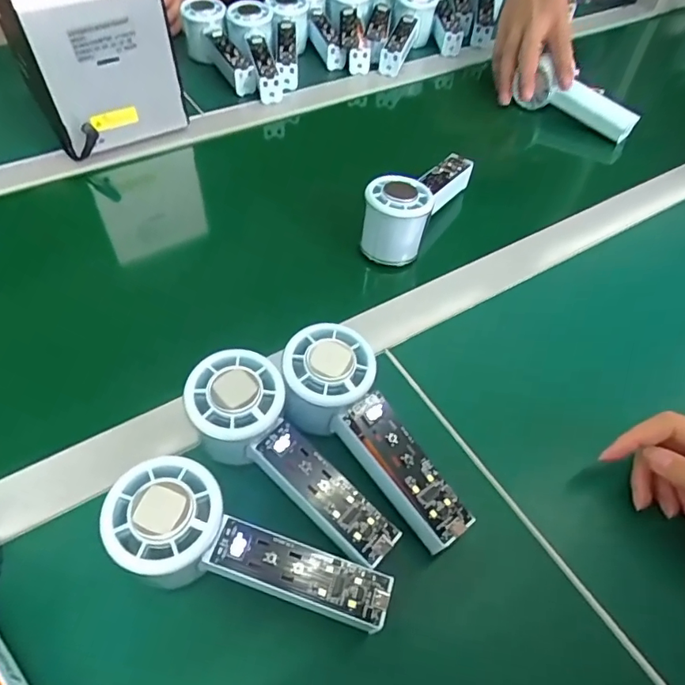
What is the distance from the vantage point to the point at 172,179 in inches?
23.02

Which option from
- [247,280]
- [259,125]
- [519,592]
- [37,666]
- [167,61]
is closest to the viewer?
[37,666]

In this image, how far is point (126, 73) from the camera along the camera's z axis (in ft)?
1.594

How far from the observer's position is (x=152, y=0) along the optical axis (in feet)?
1.471

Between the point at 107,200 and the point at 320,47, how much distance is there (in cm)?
34.5

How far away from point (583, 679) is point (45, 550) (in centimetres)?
31.1

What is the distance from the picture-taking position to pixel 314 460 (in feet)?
0.952

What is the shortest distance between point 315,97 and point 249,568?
557mm

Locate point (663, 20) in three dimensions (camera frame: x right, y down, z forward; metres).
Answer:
(0.568, -0.569, 0.892)

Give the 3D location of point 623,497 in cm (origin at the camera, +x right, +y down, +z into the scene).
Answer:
(18.3, 10.1, 32.7)

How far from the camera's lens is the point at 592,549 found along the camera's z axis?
12.69 inches

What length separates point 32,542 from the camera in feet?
0.972

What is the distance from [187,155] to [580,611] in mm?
560

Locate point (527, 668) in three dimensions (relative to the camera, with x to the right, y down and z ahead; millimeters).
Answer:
(103, 181, 279)

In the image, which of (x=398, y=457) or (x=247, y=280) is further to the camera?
(x=247, y=280)

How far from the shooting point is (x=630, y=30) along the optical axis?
854mm

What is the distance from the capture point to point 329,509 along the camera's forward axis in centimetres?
27.9

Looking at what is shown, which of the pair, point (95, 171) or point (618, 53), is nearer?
point (95, 171)

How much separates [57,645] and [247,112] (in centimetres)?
54.6

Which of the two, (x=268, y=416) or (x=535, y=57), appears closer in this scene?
(x=268, y=416)

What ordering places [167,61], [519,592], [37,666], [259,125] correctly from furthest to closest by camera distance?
[259,125] → [167,61] → [519,592] → [37,666]

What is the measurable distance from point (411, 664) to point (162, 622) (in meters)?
0.138

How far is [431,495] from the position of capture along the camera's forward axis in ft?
0.934
